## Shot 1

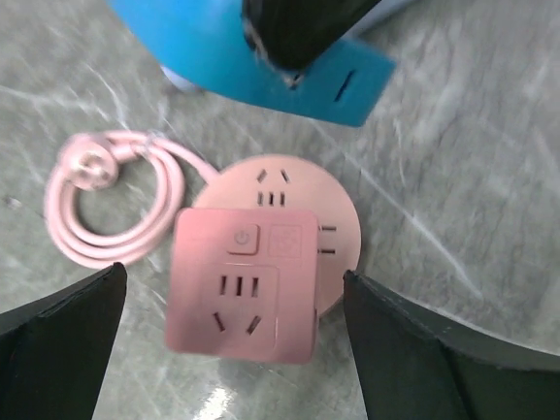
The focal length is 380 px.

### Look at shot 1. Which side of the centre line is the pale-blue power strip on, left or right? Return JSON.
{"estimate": "left"}

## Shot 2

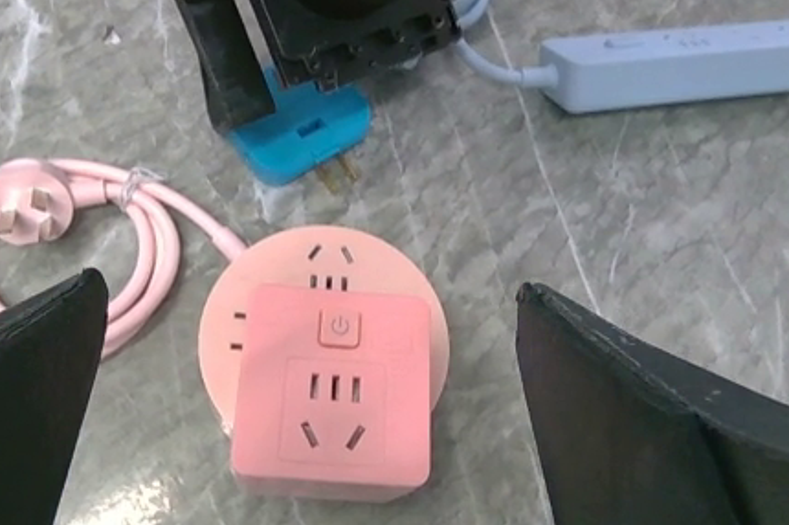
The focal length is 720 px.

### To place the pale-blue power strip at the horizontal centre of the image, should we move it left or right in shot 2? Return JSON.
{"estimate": "left"}

